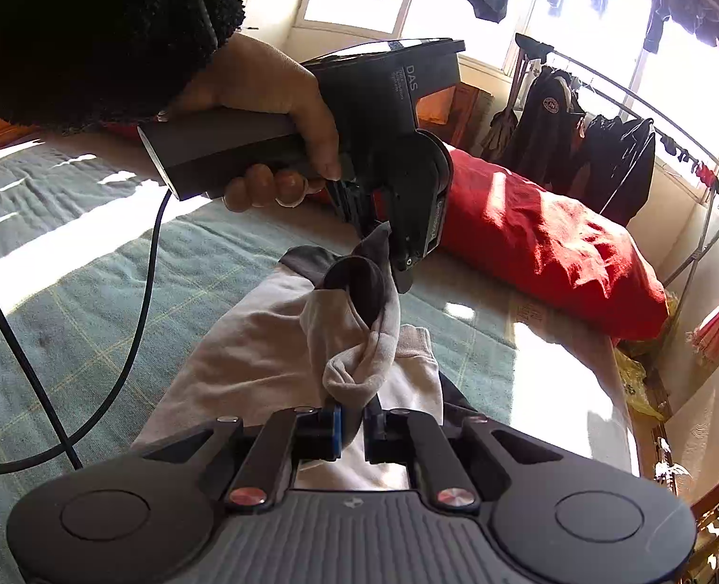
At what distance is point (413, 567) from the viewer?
0.127ft

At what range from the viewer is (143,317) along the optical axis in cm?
31.6

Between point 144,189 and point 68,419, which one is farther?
point 144,189

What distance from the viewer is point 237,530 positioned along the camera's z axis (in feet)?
0.148

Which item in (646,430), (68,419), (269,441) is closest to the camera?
(269,441)

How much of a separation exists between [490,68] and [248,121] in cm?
231.4

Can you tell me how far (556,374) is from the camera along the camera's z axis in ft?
1.470

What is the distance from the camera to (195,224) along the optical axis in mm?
516

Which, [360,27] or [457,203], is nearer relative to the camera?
[457,203]

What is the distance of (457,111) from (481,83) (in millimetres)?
619

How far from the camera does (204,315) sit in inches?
14.22

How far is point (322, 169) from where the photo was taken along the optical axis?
0.187 meters

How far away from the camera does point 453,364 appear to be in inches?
16.20

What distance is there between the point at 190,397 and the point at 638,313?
72.4cm

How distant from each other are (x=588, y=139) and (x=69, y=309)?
7.219 feet

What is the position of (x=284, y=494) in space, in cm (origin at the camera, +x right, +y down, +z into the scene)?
(-1.4, 3.7, 5.7)

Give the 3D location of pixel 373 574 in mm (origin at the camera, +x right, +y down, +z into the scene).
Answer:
(2, 39, 38)

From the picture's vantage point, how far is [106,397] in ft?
0.808

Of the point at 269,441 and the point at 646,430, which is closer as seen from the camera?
the point at 269,441

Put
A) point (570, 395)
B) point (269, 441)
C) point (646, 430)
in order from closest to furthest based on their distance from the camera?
1. point (269, 441)
2. point (570, 395)
3. point (646, 430)

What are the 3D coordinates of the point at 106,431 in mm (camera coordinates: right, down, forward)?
(-210, 112, 221)

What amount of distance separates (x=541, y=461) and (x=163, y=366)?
0.322m

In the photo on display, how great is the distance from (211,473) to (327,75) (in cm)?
18.6
